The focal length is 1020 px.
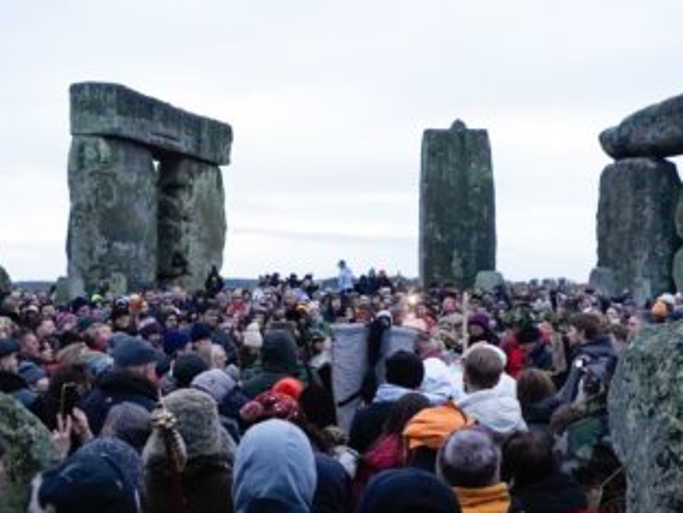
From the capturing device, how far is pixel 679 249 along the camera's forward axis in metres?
19.6

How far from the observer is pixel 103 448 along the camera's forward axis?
278 centimetres

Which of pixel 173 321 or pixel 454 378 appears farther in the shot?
pixel 173 321

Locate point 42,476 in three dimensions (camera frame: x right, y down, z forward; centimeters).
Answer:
(-64, 47, 225)

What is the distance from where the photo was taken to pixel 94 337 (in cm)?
696

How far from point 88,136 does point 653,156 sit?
1106 centimetres

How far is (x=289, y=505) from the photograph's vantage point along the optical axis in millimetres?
2740

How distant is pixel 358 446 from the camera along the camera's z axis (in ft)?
15.1

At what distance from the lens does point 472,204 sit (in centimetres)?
2017

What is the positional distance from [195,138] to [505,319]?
35.0ft

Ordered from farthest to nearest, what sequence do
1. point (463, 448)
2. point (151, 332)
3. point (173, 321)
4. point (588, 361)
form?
1. point (173, 321)
2. point (151, 332)
3. point (588, 361)
4. point (463, 448)

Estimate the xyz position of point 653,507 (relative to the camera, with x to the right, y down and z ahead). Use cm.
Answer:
(104, 84, 340)

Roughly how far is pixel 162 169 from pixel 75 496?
1916cm

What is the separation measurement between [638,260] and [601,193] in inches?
82.6

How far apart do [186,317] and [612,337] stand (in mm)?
5855

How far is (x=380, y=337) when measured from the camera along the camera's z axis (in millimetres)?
6509

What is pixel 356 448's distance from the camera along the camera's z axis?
4624 mm

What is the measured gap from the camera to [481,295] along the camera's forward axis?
16174 mm

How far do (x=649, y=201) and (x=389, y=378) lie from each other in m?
16.4

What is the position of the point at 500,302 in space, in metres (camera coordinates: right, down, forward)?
(2.39, 0.68, 15.23)

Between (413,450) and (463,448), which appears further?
(413,450)

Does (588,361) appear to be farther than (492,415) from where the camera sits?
Yes

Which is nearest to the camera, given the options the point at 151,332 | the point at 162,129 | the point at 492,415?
the point at 492,415
